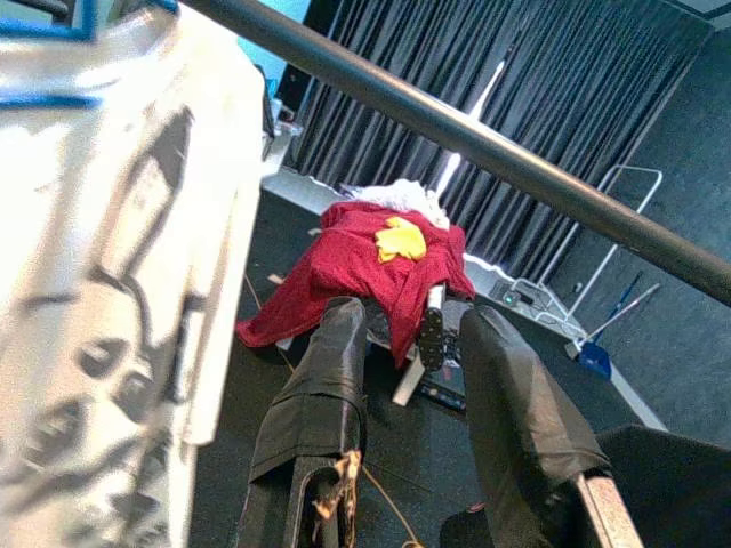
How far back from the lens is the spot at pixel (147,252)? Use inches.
around 12.9 in
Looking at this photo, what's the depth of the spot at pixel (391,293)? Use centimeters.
around 135.6 cm
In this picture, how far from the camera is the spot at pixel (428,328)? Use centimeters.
around 126.1 cm
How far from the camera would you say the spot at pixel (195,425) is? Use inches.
around 16.9 in
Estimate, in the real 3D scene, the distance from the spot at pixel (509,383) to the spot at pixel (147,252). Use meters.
around 0.313 m
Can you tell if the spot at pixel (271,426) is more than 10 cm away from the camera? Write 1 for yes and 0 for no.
0
